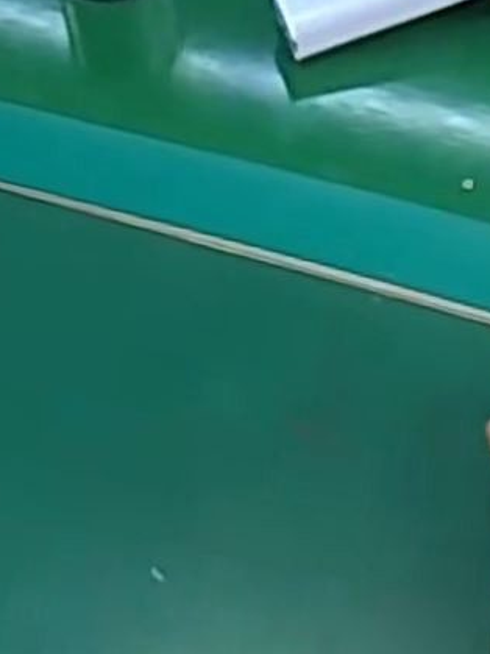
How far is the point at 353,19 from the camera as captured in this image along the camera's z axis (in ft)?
1.776

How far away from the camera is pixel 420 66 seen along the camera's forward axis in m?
0.563

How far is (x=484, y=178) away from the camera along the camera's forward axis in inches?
20.14

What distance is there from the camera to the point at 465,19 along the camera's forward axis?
555 mm

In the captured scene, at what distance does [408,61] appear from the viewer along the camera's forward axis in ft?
1.840

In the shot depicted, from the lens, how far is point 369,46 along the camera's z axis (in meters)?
0.555

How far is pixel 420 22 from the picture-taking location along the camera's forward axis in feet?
1.799

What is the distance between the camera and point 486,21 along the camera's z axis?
1.823 ft

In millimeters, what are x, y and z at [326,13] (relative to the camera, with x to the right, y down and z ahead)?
(36, -139, 538)

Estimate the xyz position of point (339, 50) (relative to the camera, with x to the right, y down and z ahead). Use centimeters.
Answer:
(4.3, -12.5, 55.0)

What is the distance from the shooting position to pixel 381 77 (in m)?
0.563
